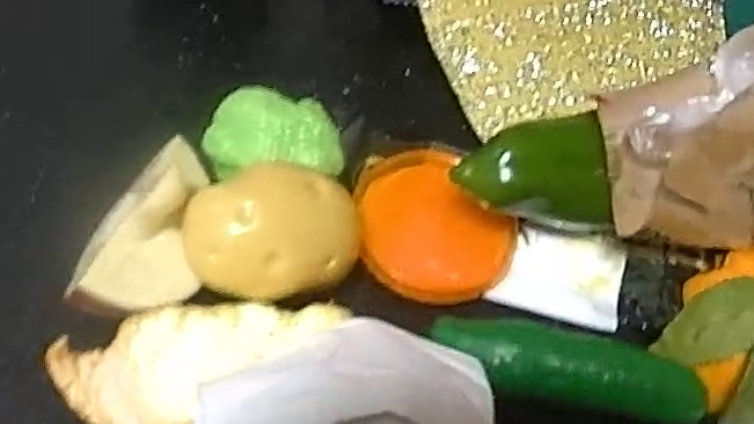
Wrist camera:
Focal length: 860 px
If the robot collected items in top-down order as shown in the photo, which of the green pepper seen at (x=546, y=170) or the potato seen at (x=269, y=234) would be collected earlier?
[A] the green pepper
[B] the potato
[A] the green pepper
With pixel rows counted downward from the top edge, which has the larger row number, the potato or the green pepper seen at (x=546, y=170)?
[A] the potato
[B] the green pepper
[A] the potato
Sweeping the potato away from the green pepper seen at (x=546, y=170) means moving it which way in the image, right or left?
[A] right
[B] left
[B] left
Looking from the camera, on which side of the green pepper seen at (x=546, y=170) would you find the potato, right or left?
[A] right
[B] left
[B] left
